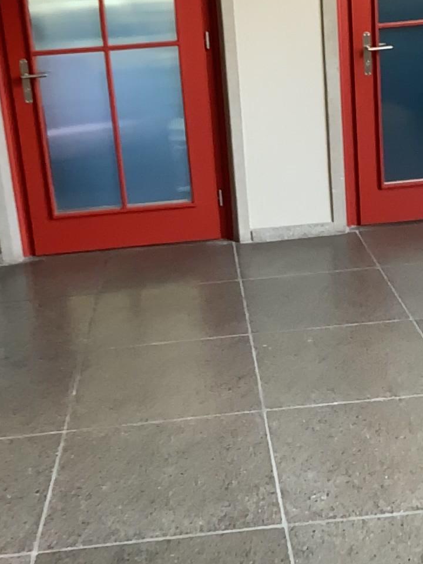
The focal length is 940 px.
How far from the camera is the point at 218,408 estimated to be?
3.36 m

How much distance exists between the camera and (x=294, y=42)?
4827 millimetres

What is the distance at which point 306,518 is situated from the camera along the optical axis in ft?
8.82

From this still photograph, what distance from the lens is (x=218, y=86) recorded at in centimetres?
489

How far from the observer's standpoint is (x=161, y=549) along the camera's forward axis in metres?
2.63

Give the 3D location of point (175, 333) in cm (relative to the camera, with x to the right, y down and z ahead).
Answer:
(-15, 21, 403)

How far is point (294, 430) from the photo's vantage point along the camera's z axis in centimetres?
316

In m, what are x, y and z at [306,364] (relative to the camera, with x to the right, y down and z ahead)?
(0.37, 0.31, 3.63)

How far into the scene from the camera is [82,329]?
416cm

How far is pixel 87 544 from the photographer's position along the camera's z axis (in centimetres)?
268

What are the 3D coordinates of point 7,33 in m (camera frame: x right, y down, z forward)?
(-1.05, -1.28, 4.83)

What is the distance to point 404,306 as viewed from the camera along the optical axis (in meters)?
4.09
